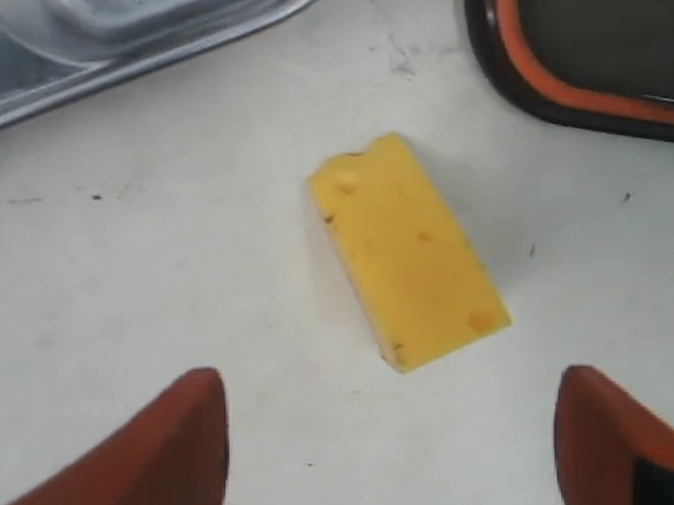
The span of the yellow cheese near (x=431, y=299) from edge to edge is 3.4cm.
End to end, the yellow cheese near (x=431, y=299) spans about 6.4cm.
